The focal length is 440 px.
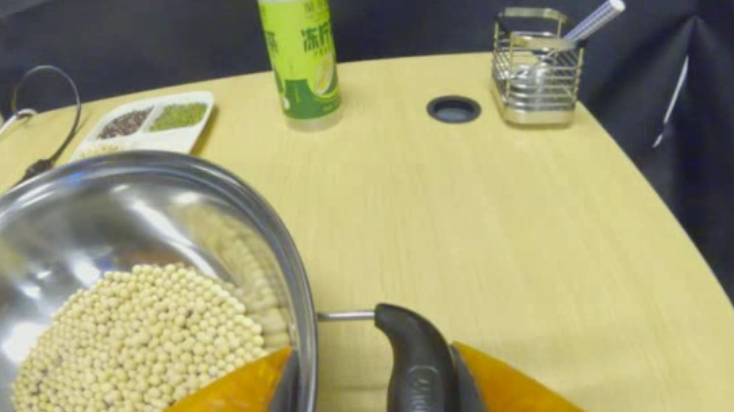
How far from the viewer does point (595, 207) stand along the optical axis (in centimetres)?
30.3

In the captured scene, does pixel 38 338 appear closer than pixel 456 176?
Yes

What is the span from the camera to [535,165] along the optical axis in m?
0.348

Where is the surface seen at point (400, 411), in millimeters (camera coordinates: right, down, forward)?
(9, 65, 108)

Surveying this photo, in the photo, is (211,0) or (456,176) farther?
(211,0)

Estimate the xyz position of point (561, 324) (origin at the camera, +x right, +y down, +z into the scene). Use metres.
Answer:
(0.116, 0.082, 0.232)

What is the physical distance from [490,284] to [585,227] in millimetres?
94

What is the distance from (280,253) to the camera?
161 mm

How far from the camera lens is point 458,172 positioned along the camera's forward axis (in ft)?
1.156

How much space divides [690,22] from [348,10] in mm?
639

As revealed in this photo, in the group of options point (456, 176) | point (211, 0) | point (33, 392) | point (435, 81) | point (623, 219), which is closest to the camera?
point (33, 392)

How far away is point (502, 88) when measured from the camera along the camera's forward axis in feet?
1.312

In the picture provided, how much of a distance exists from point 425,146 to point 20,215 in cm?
32.9

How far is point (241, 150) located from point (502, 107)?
261 millimetres

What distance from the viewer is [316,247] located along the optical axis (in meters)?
0.302

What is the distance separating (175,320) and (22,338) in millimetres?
118

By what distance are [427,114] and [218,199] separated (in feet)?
0.918

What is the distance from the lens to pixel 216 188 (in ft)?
0.657

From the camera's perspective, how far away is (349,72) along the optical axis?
20.58 inches

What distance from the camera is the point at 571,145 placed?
14.38 inches

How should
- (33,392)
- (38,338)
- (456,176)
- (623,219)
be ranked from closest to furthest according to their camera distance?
(33,392), (38,338), (623,219), (456,176)

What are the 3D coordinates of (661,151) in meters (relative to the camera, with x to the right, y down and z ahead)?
(0.650, -0.126, 0.790)

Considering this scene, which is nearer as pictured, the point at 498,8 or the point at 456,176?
the point at 456,176
